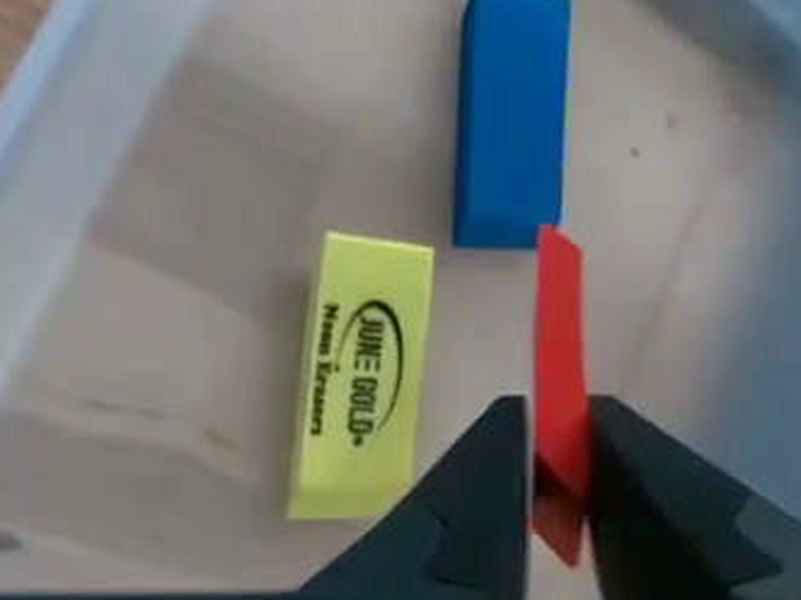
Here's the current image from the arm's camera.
Checking alignment with the yellow eraser @ [359, 371]: does the arm go left or right?
(A) left (B) right
(A)
Check the distance from my fingertips to the red eraser @ [557, 381].
(A) 2.7 centimeters (B) 1.5 centimeters (C) 5.0 centimeters
(B)
how far is the blue eraser @ [511, 112] away from the gripper tips
(A) 6.3 centimeters (B) 9.6 centimeters
(A)
